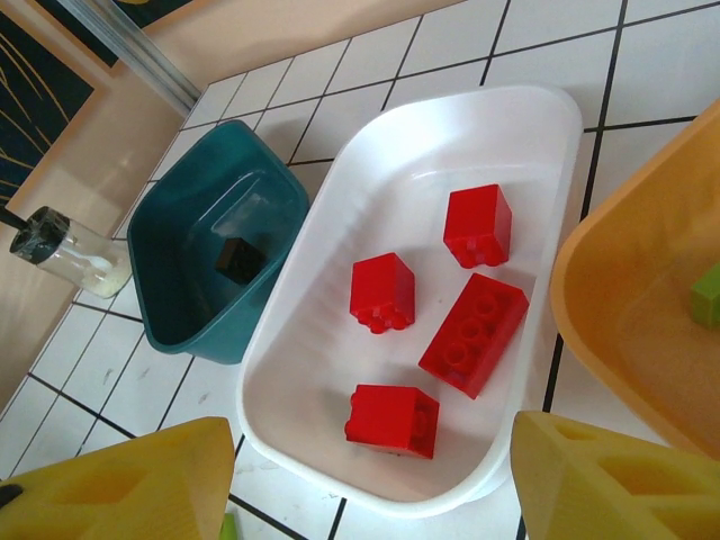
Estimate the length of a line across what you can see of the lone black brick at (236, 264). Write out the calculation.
Real size: about 3.7 cm
Edge pixels: (228, 278), (251, 244)
Size in the image = sqrt((251 - 228)^2 + (278 - 244)^2) = 41 px
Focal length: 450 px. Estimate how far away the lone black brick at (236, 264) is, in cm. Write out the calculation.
Depth = focal length * real size / size in the image = 450 * 3.7 / 41 = 40.6 cm
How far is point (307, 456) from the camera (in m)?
0.23
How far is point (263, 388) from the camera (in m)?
0.27
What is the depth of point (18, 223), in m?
0.46
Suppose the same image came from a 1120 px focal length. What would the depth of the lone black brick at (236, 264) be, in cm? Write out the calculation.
Depth = focal length * real size / size in the image = 1120 * 3.7 / 41 = 101.1 cm
